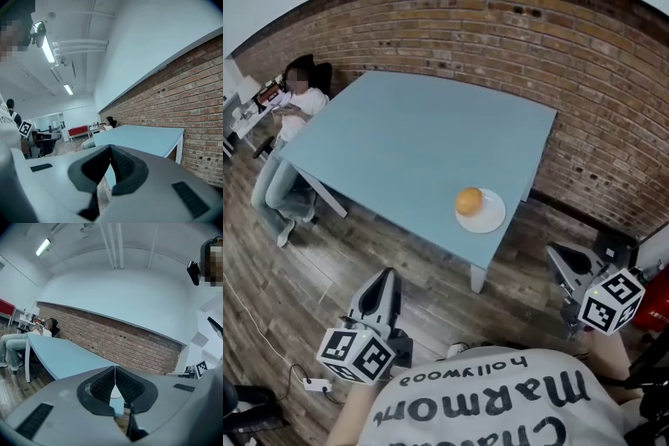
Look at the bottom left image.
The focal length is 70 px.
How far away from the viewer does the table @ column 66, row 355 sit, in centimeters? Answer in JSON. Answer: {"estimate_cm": 59.4}
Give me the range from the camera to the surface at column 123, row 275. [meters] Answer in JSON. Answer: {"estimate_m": 1.165}
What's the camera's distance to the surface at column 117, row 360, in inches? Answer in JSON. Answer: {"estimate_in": 40.1}
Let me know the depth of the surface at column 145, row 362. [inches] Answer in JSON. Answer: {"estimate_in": 36.8}
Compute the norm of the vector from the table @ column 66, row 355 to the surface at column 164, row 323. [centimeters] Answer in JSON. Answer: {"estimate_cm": 138.0}
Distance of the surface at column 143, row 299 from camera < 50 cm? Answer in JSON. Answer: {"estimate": false}
